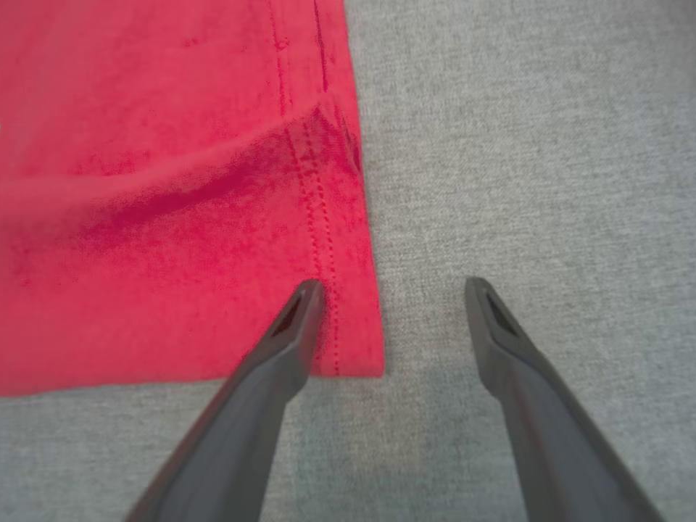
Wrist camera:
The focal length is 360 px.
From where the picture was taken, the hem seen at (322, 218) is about 4.7 in away.
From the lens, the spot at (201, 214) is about 5.0 in away.
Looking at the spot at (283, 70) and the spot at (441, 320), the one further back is the spot at (283, 70).
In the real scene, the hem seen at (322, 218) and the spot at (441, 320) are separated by 2.0 in, point to point.
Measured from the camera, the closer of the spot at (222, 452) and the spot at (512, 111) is the spot at (222, 452).
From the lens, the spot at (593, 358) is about 3.8 in away.
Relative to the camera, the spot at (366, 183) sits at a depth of 4.7 in.
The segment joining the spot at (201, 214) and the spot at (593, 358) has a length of 5.2 in.
